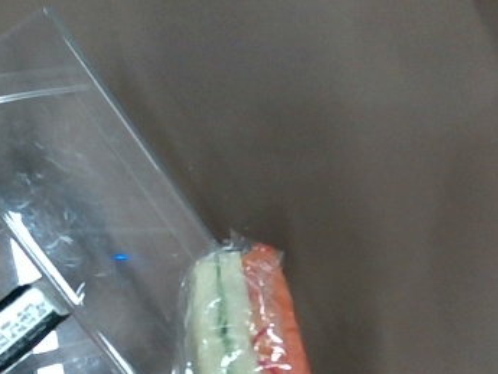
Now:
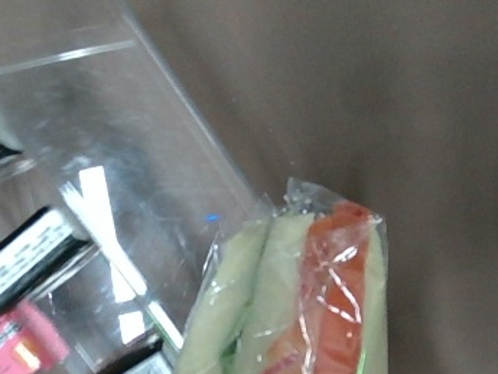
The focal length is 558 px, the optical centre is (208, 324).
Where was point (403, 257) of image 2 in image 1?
[351, 314]
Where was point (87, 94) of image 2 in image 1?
[71, 175]
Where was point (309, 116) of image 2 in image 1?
[261, 185]
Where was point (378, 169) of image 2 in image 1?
[326, 234]
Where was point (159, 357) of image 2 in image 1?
out of view
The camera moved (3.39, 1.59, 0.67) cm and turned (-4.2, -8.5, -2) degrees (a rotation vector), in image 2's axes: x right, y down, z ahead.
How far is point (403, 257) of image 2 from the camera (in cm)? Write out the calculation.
Same point in image 1: (351, 314)
Lens distortion: small
Without the rotation = (351, 314) rotated by (4.2, 8.5, 2) degrees = (445, 278)
Disparity in x = 445 - 403 = 42 px
Pixels from centre = 445 - 208 = 237 px
Depth = (focal length × move right - pixels from centre × move ahead) / disparity = (558 × 3.39 - 237 × 0.67) / 42 = (1891.62 - 158.79) / 42 = 1732.83 / 42 = 41.3 cm
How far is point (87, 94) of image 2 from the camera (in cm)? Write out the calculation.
Same point in image 1: (71, 175)
Lens distortion: small
Without the rotation = (71, 175) rotated by (4.2, 8.5, 2) degrees = (160, 131)
Disparity in x = 160 - 87 = 73 px
Pixels from centre = 160 - 208 = -48 px
Depth = (focal length × move right - pixels from centre × move ahead) / disparity = (558 × 3.39 - (-48) × 0.67) / 73 = (1891.62 - (-32.16)) / 73 = 1923.78 / 73 = 26.4 cm
